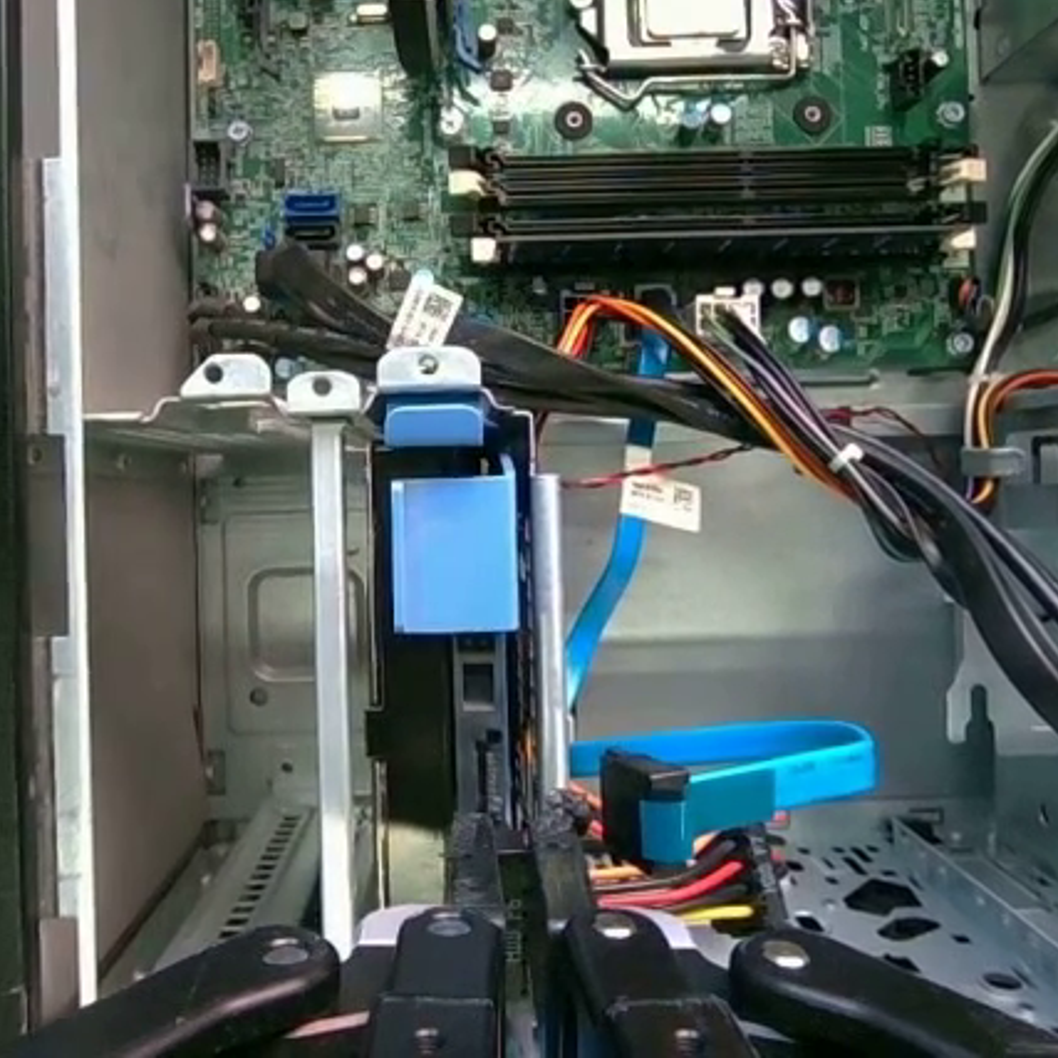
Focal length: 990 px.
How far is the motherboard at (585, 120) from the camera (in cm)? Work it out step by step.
Actual size ≈ 24.2 cm
Edge pixels: (192, 120), (967, 120)
Size in the image = 967 - 192 = 775 px
Depth = focal length × actual size / size in the image = 990 × 24.2 / 775 = 30.9 cm
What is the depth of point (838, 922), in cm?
25.6
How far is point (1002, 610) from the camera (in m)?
0.209
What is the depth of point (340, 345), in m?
0.249
